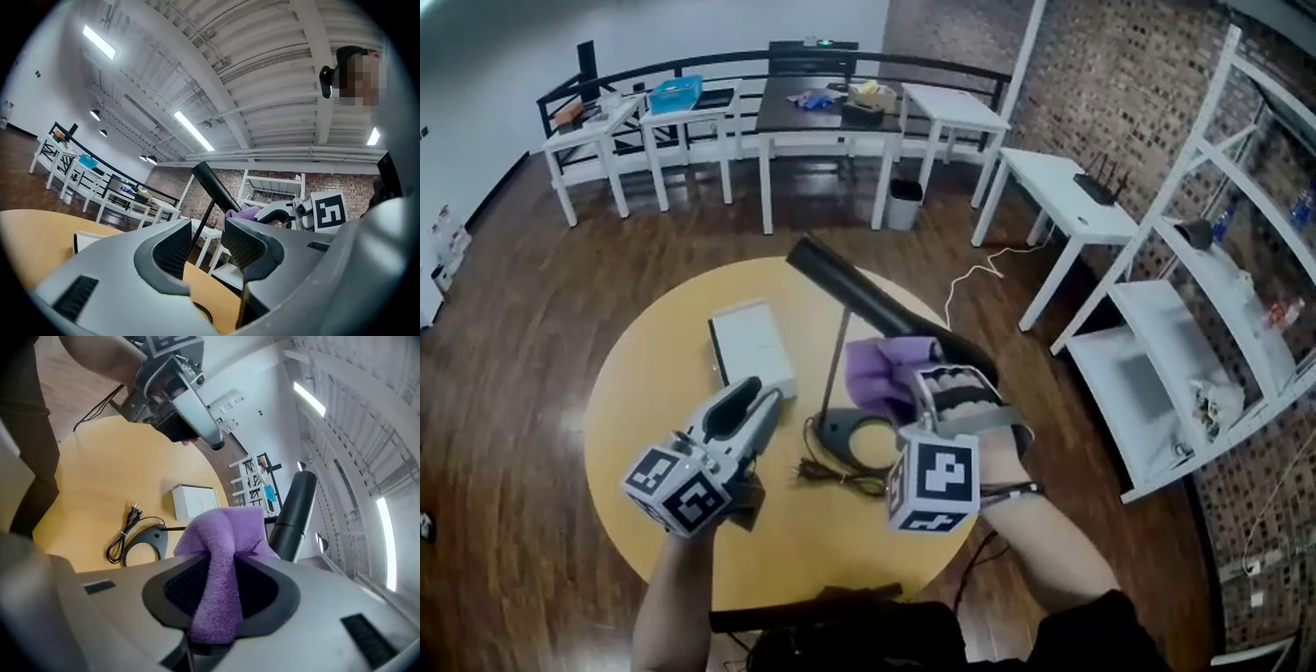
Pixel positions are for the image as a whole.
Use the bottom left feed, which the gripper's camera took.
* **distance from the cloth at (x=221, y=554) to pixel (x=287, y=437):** 5.182 m.
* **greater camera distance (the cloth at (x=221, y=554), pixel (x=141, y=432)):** Pixel (x=141, y=432).
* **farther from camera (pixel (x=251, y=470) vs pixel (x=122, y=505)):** Pixel (x=251, y=470).
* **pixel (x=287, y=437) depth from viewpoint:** 3.387 m.
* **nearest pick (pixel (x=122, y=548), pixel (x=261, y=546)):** Pixel (x=261, y=546).
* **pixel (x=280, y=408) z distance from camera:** 2.398 m.
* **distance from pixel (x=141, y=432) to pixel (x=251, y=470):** 3.626 m.
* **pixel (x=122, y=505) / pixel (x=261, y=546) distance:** 0.431 m.
